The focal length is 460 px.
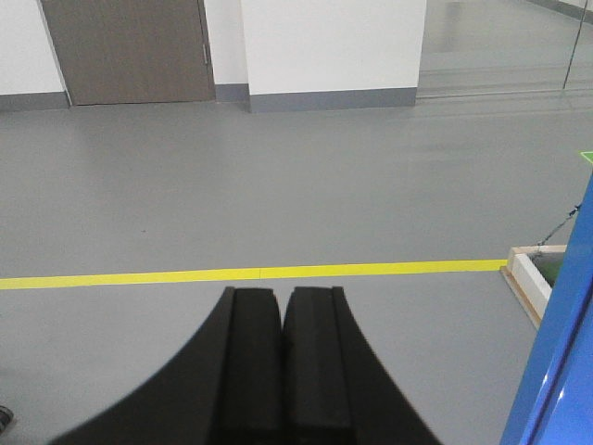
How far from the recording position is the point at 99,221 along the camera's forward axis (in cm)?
178.4

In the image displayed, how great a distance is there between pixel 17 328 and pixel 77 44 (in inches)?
77.77

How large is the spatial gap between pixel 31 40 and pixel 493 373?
9.523ft

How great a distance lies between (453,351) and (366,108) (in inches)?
67.67

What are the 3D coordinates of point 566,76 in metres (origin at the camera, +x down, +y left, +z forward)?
(-0.760, -1.704, 2.776)

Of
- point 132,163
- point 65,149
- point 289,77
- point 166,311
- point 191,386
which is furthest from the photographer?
point 289,77

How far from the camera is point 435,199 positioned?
1786 mm

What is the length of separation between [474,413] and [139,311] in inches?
36.55

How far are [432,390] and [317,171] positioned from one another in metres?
1.131

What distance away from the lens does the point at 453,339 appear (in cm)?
120.4

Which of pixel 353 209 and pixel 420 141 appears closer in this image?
pixel 353 209

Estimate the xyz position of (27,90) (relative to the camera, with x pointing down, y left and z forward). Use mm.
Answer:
(-694, 1596, 2860)

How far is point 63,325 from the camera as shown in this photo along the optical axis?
4.337 feet

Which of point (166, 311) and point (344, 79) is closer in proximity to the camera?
point (166, 311)

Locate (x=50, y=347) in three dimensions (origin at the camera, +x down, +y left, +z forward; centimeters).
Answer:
(39.6, 63.9, 125.9)

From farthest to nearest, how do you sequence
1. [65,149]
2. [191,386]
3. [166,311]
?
[65,149], [166,311], [191,386]

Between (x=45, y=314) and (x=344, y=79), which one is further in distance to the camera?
(x=344, y=79)

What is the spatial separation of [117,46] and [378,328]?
2.322 m

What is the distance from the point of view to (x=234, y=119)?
8.564ft

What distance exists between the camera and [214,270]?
1.496 metres

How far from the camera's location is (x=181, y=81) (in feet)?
9.263

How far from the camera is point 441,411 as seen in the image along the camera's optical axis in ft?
3.403

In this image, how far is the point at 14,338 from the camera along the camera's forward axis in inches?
50.88
